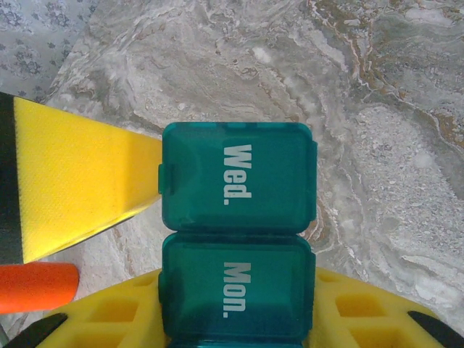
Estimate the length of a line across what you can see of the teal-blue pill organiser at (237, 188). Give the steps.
Physical size ≈ 3.3 cm
Edge pixels: (172, 234), (298, 235)
Apparent size = sqrt((298 - 172)^2 + (235 - 234)^2) = 126 px
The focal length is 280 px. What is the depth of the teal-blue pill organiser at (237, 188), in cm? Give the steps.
Depth = focal length * physical size / apparent size = 280 * 3.3 / 126 = 7.3 cm
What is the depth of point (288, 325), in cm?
7.1
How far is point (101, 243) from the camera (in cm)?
34.0
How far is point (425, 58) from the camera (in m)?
0.237
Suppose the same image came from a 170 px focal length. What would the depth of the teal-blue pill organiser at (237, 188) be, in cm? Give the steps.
Depth = focal length * physical size / apparent size = 170 * 3.3 / 126 = 4.5 cm
